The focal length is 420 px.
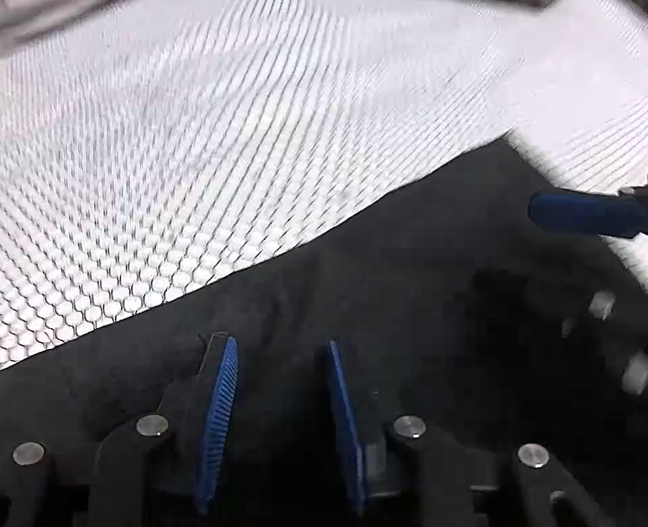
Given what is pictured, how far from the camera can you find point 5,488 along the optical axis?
53mm

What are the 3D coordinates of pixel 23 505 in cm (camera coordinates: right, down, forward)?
(-5.3, 4.5, 5.0)

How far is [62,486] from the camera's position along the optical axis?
0.190 feet

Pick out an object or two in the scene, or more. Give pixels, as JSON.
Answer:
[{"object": "bed", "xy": [91, 195]}]

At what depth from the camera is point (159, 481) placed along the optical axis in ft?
0.221

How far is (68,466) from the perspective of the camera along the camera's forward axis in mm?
63

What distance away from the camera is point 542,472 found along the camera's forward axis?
6.8cm

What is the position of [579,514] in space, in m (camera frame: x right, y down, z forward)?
(0.049, 0.047, 0.056)

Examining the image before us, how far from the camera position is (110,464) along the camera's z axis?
0.065 m

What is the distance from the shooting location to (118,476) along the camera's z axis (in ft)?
0.206

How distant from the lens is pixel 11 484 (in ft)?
0.177
